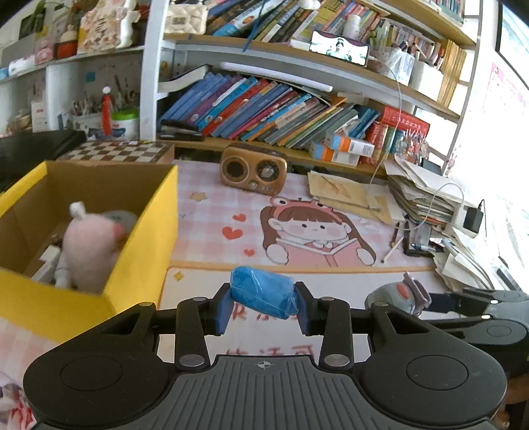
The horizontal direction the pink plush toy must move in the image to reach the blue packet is right.
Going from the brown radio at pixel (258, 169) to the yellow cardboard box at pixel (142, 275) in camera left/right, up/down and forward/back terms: 4 inches to the left, 6 inches down and 11 inches back.
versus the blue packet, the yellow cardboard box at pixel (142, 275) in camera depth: farther
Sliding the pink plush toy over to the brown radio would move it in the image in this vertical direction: up.
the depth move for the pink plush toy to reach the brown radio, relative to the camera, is farther
